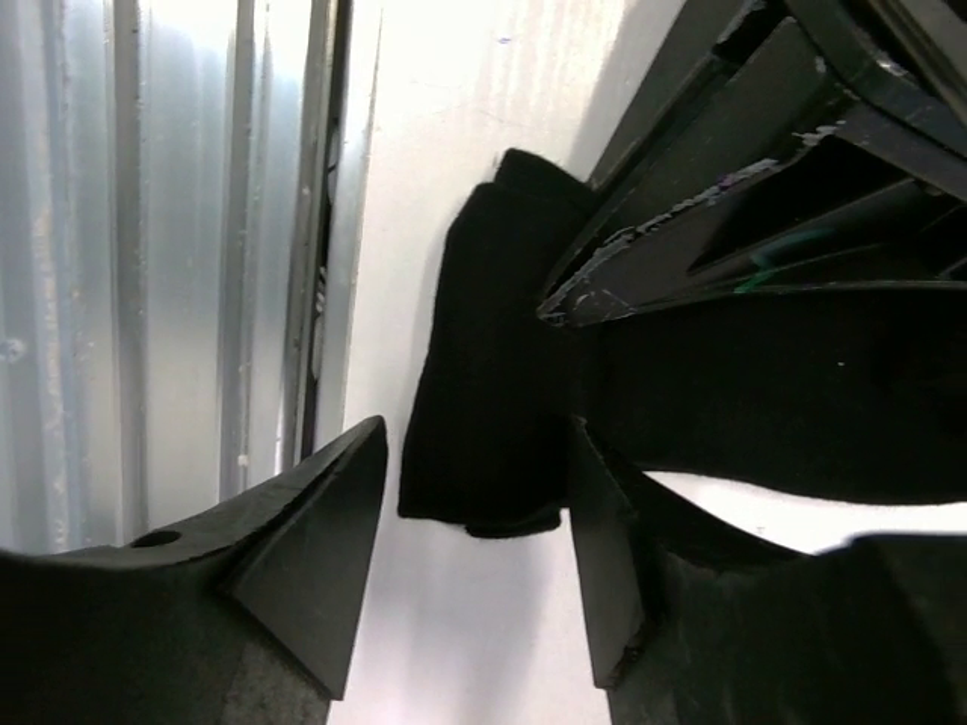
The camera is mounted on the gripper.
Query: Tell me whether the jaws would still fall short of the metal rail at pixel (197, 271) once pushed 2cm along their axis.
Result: Yes
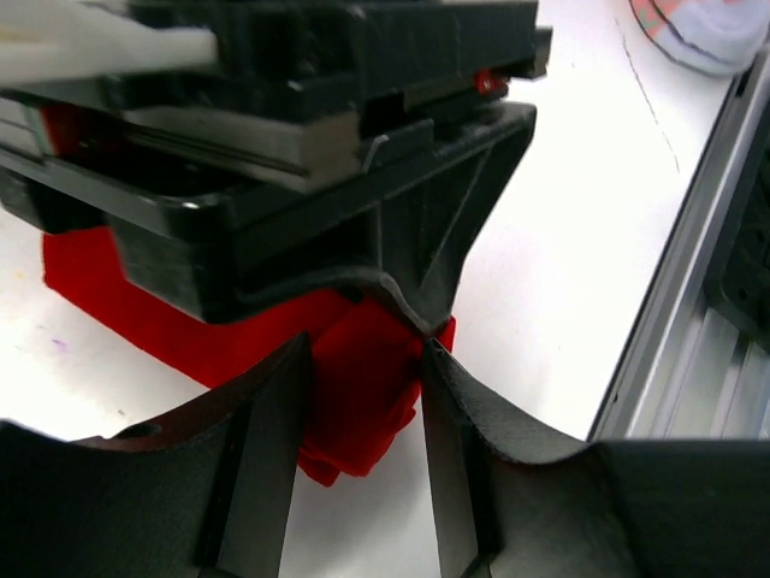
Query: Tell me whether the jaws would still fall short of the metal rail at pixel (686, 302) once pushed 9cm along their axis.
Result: No
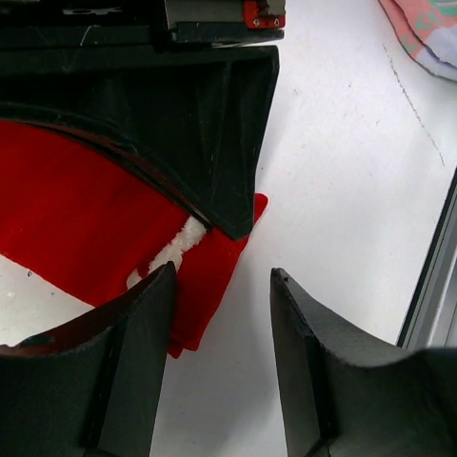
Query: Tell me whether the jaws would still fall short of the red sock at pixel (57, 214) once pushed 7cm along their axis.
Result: No
